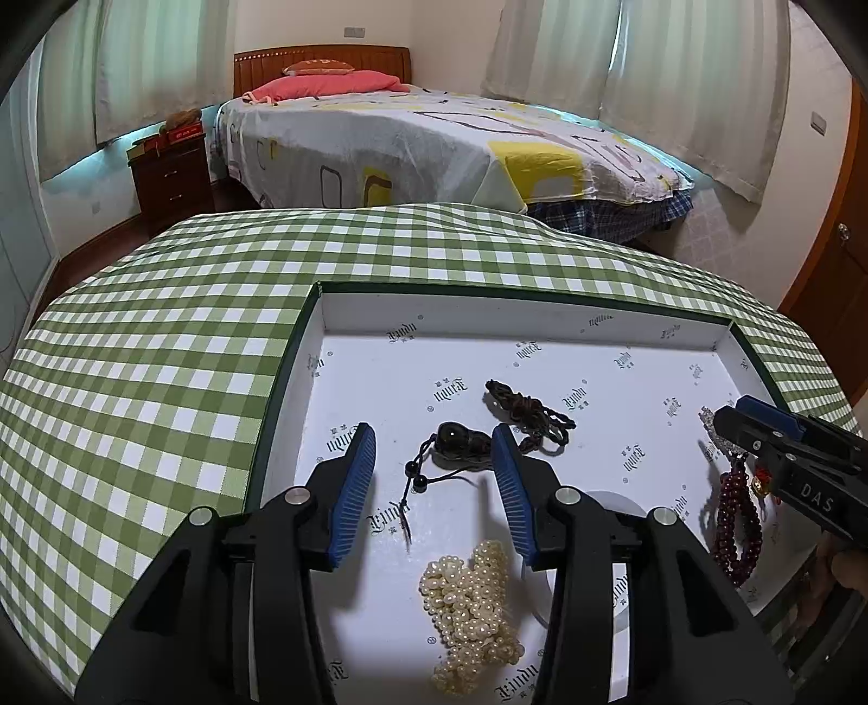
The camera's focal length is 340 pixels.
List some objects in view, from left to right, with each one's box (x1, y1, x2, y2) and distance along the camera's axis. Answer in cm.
- bed: [217, 45, 692, 242], 44.8 cm
- red pillow: [242, 70, 410, 104], 123.1 cm
- black pendant necklace: [397, 380, 576, 543], 13.9 cm

